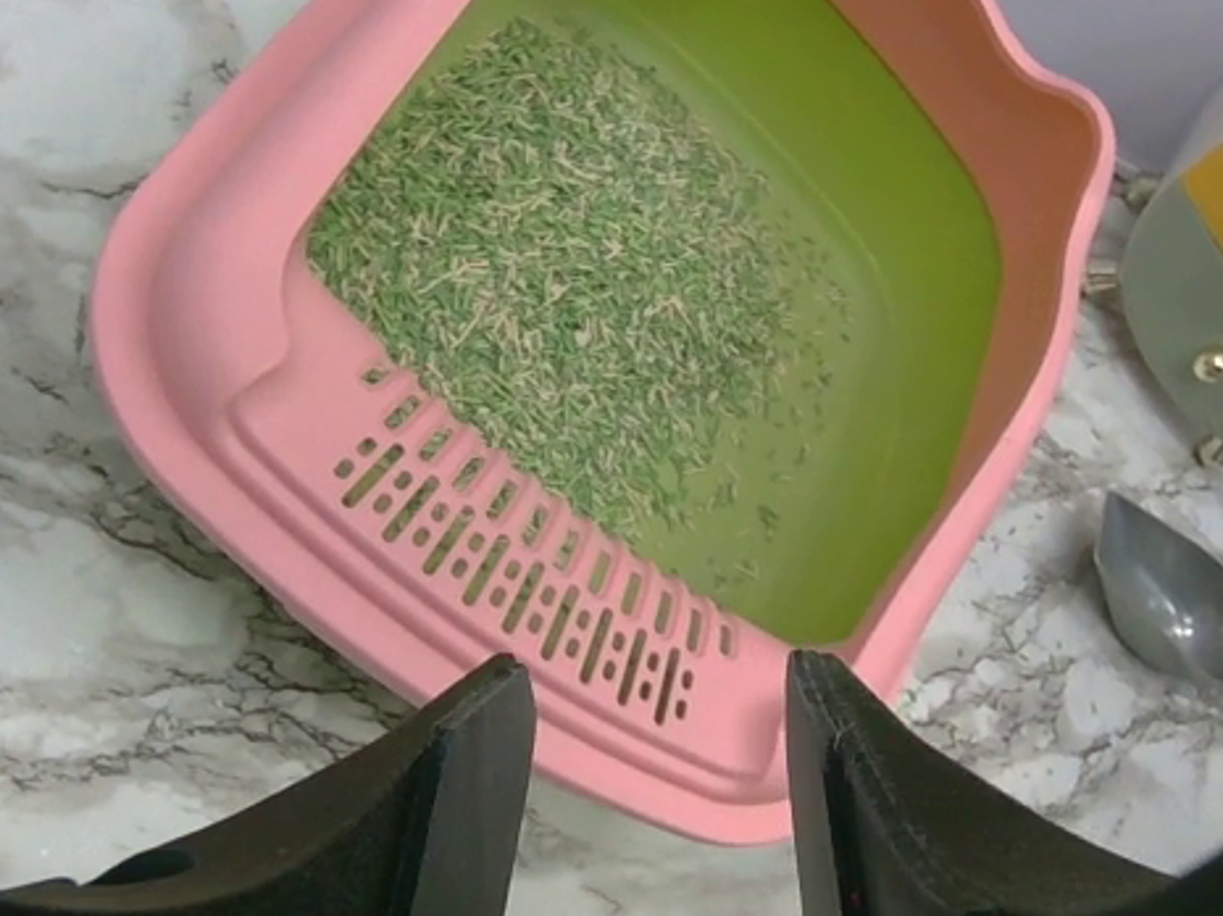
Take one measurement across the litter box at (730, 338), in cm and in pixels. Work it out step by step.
Physical span ≈ 26.6 cm
Endpoints: (249, 70), (1003, 490)
Span in pixels = √((1003 - 249)² + (490 - 70)²) = 863 px
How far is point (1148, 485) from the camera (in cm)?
66.4
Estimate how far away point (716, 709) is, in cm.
31.1
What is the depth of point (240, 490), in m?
0.253
